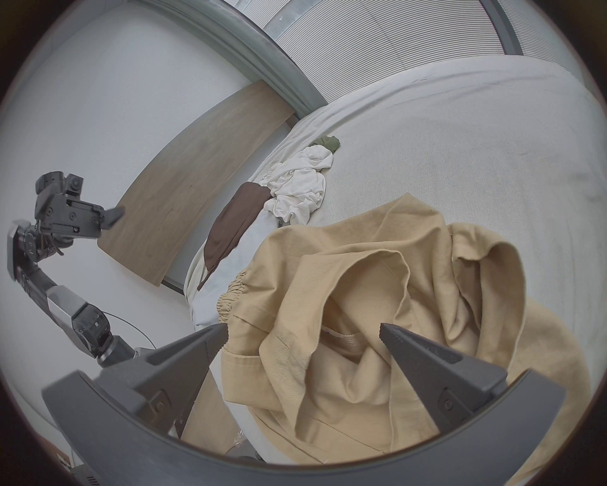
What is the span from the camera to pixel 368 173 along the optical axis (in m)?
0.261

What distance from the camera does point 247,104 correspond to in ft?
2.819

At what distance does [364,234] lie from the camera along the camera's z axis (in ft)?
0.535

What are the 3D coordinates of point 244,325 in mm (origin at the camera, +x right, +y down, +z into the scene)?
(-48, 66, 121)

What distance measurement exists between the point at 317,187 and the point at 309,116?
3.347 ft

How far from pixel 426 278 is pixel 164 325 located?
3.632ft

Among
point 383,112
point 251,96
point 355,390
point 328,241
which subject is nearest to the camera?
point 355,390

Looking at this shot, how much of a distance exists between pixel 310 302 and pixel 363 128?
1.474 ft

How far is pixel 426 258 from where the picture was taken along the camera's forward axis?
9.2cm

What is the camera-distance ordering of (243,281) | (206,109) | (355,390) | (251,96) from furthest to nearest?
(251,96) → (206,109) → (243,281) → (355,390)

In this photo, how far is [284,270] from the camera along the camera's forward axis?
0.532 feet

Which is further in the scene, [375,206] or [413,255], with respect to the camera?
[375,206]

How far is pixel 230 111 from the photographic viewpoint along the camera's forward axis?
0.802 m

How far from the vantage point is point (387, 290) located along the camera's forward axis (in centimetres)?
9.9

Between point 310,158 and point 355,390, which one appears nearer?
point 355,390

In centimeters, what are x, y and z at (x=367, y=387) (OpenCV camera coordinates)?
(4.1, 9.1, 8.0)

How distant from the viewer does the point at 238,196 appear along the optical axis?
516mm

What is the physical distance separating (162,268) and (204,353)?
85.7 centimetres

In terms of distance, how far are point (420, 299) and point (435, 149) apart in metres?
0.235

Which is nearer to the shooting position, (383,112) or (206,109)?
(383,112)

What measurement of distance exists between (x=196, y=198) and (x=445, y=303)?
0.952m

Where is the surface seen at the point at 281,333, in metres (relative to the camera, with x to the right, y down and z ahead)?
(-0.016, 0.064, 0.110)

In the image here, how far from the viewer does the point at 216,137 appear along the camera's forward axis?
77.2cm
